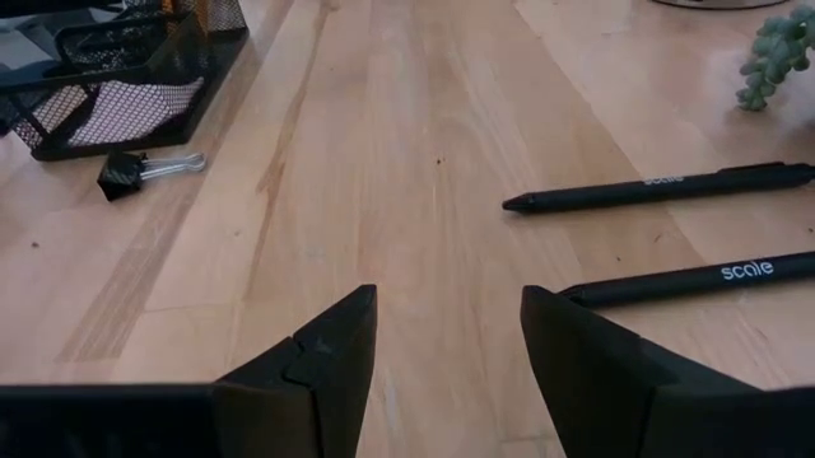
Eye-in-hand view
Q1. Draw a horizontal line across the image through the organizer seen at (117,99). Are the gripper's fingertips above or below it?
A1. Below

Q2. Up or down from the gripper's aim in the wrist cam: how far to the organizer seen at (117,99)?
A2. Up 0.041 m

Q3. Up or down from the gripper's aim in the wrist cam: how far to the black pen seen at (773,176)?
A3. Up 0.014 m

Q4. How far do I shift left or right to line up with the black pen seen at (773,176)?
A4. Right 0.156 m

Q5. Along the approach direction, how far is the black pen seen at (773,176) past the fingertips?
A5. Approx. 0.088 m

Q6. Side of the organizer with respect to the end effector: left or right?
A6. Left

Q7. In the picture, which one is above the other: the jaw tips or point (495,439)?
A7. The jaw tips

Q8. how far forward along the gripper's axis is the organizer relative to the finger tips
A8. Approx. 0.215 m

